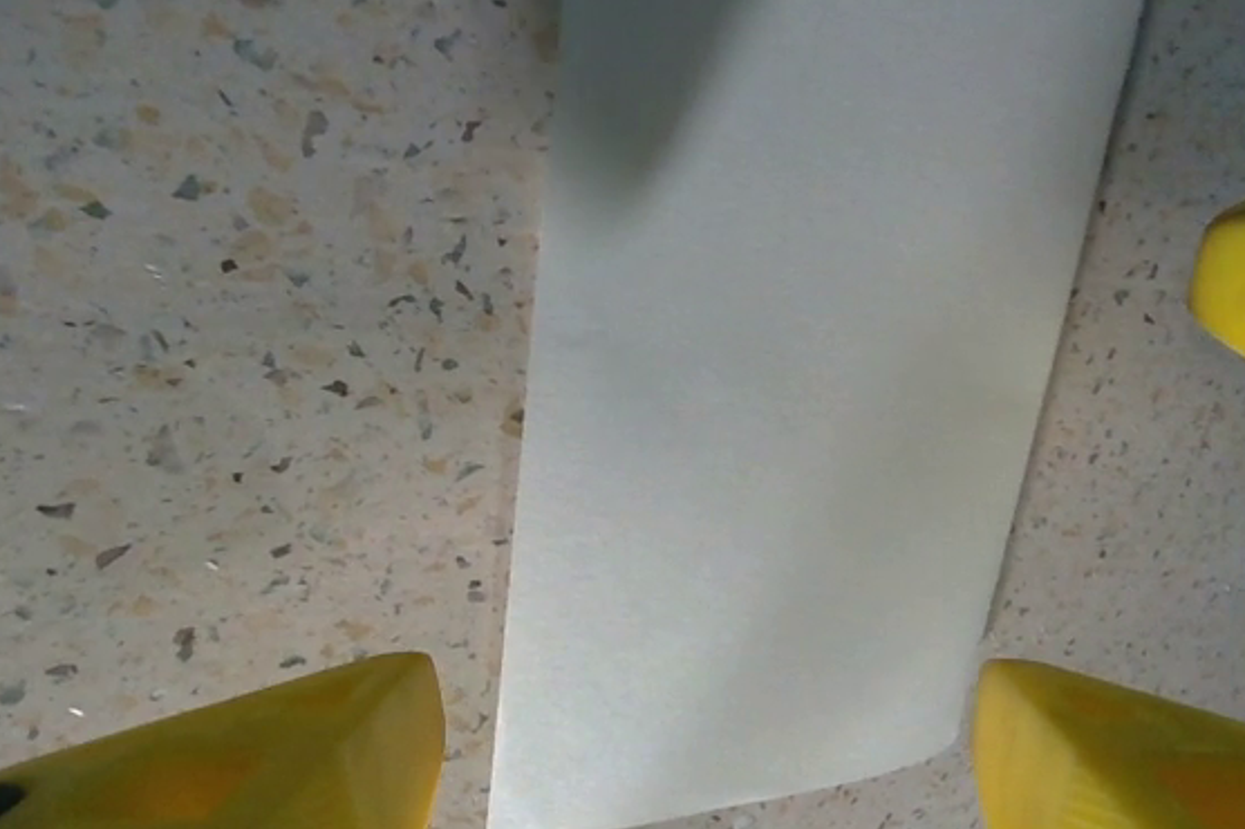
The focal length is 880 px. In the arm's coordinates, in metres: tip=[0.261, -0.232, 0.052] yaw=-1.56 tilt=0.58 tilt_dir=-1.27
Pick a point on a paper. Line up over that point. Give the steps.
Paper: at (843, 61)
Spot straight below the gripper: (559, 549)
Gap right in the picture: about 0.046 m
Gap up in the picture: about 0.067 m
Picture right, in the arm's axes = (cos(yaw), sin(yaw)) = (cos(-1.56), sin(-1.56)) = (0.011, -1.000)
Picture up, in the arm's axes = (-sin(yaw), cos(yaw)) = (1.000, 0.011)
Move = gap right * picture right + gap up * picture up = 0.046 * (0.011, -1.000) + 0.067 * (1.000, 0.011) = (0.068, -0.045) m
New position = tip + move = (0.261, -0.232) + (0.068, -0.045) = (0.329, -0.277) m
Length of the move = sqrt(0.068^2 + (-0.045)^2) = 0.082 m
Lined up before the move (within 0.02 m)? 0.082 >= 0.02, so no
